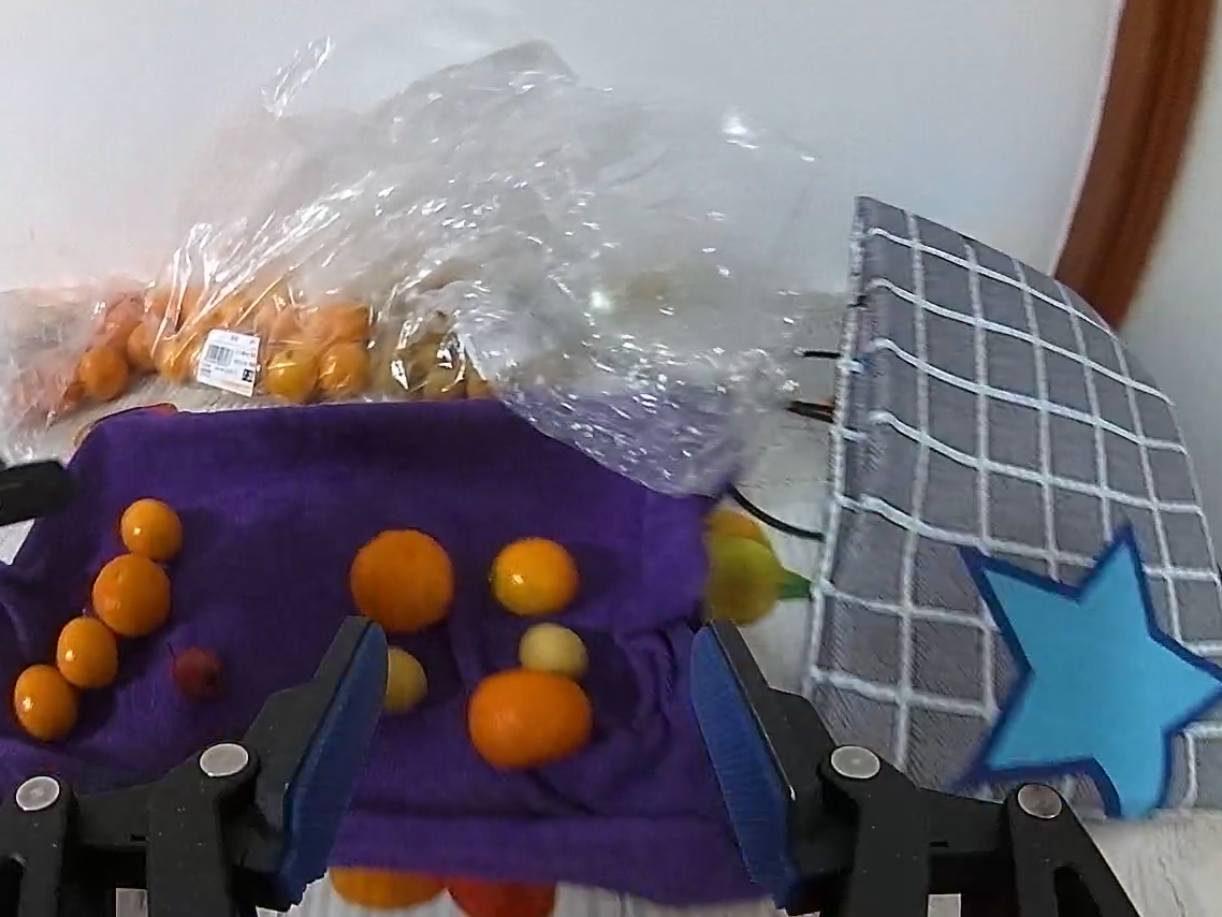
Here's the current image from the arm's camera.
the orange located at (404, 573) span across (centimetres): 4.2
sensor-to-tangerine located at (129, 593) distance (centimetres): 25.6
